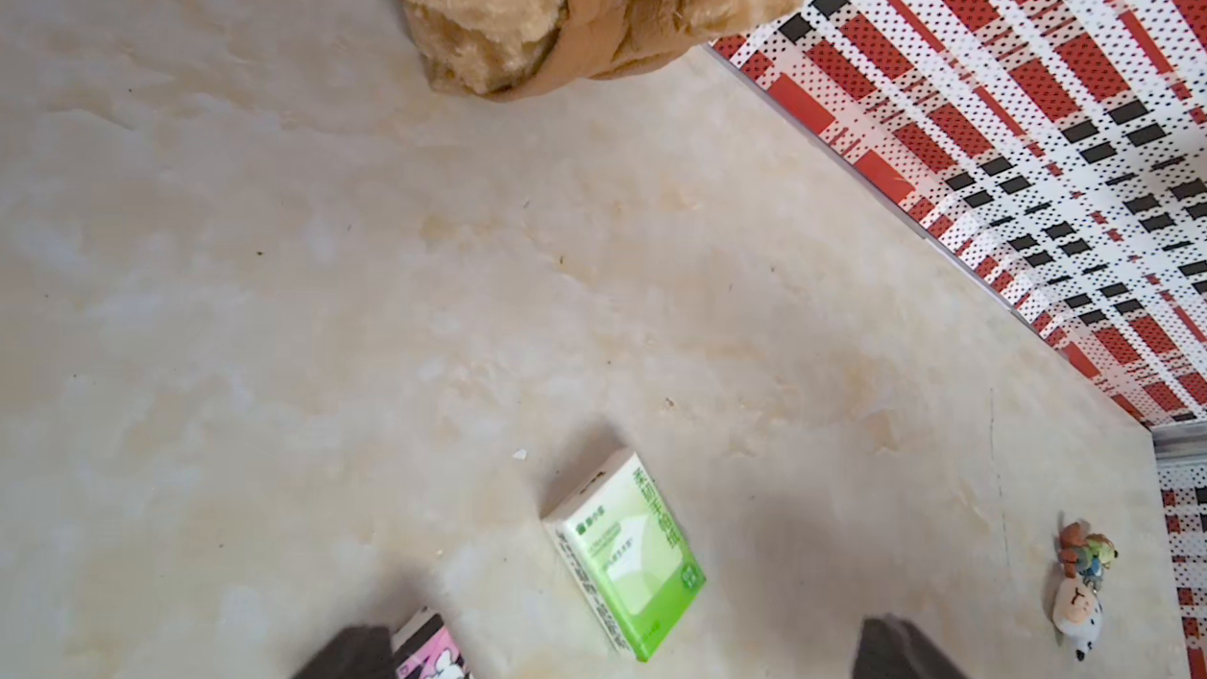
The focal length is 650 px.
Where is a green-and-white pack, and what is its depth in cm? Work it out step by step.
Position in the image: (616, 530)
Endpoints: (587, 483), (671, 628)
Apparent span = √((671 - 587)² + (628 - 483)²) = 168 px
Real span ≈ 7.5 cm
Distance from the camera = focal length × real span / apparent span = 650 × 7.5 / 168 = 29.0 cm
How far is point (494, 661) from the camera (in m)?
0.280
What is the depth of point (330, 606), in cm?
25.2
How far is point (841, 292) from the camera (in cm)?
51.2
